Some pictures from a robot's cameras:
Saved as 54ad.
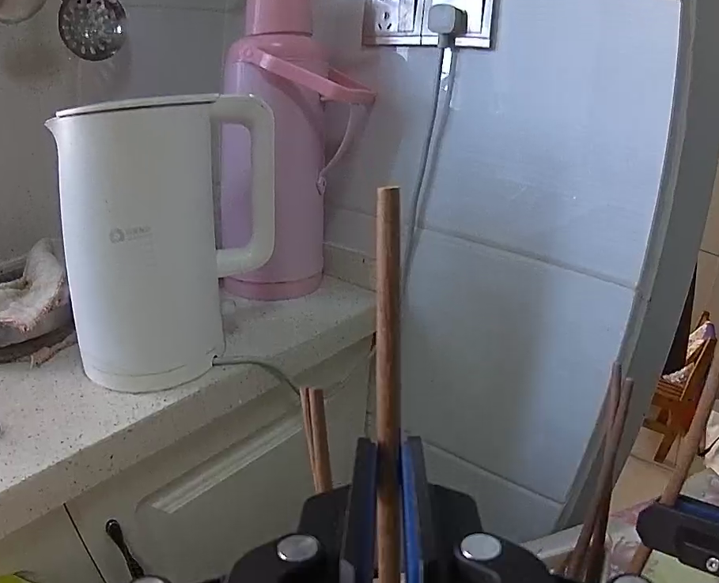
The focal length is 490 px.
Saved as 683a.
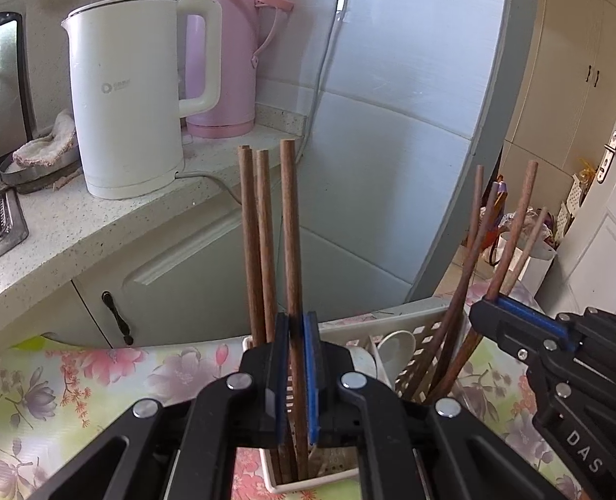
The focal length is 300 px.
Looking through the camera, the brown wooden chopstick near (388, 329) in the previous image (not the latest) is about 0.118 m away.
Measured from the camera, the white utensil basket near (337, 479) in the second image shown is 0.106 m away.
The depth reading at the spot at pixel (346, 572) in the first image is 0.073 m.
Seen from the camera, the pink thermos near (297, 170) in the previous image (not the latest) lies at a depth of 0.554 m.
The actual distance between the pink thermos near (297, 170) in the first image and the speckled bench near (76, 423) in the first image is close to 0.361 m.
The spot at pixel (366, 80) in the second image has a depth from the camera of 0.426 m.
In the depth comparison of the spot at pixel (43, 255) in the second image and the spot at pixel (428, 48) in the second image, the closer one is the spot at pixel (43, 255) in the second image.
